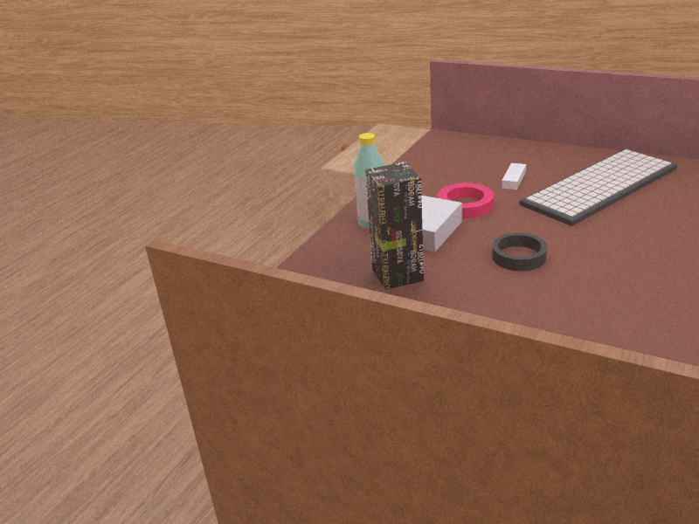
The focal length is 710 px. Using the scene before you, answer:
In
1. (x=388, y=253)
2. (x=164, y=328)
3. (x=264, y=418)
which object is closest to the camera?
(x=264, y=418)

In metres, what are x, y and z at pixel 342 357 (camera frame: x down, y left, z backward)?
(0.126, 0.010, -0.929)

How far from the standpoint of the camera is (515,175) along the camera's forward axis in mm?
1524

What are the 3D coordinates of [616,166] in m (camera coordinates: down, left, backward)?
(-0.207, -0.578, -1.531)

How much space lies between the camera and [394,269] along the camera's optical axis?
1.204 m

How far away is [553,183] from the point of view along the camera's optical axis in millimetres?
1489

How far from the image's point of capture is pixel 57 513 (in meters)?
1.936

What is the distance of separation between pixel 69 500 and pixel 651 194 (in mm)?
1694

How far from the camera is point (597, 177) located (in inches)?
58.68

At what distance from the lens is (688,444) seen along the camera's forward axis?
29.00 inches

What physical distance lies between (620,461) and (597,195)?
2.472 ft

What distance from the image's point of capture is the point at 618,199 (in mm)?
1425

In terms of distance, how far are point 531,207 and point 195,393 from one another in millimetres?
748

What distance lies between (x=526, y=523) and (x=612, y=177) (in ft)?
2.735

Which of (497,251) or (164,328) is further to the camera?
(164,328)

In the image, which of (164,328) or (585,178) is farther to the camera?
(164,328)

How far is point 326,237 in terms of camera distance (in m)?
1.397
